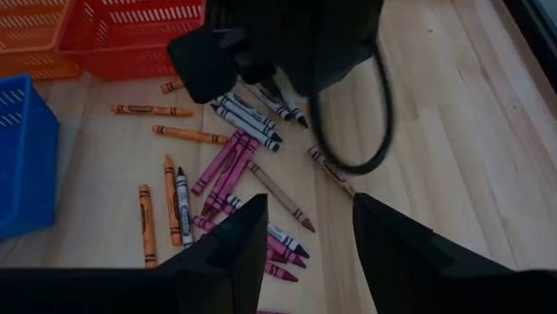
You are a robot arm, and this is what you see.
[request] Along the viewing direction, how far away is the point at [440, 222]? Roughly is fine. Reply in plain English.
[reply] 11 in from the camera.
[request] quick check: the point at [353, 52] or the point at [270, 193] closer to cam? Reply in plain English.
[reply] The point at [353, 52] is closest.
[request] Say whether the point at [476, 63] is located less than 7 in from the camera that shot this.
[reply] nope
[request] What's the distance to the point at [302, 144] from the camera position? Roughly is fine. Reply in plain English.
[reply] Maybe 12 in.
[request] Find the distance between the point at [456, 187] and the camera. Roughly is fine. Reply in plain English.
[reply] Approximately 11 in.
[request] How far off is the point at [456, 187] from the point at [270, 193]? Roughly is fine. Reply in plain English.
[reply] Straight line: 7 in.
[request] Find the distance between the point at [131, 239] and the camera. Roughly is fine. Reply in plain English.
[reply] Maybe 11 in.
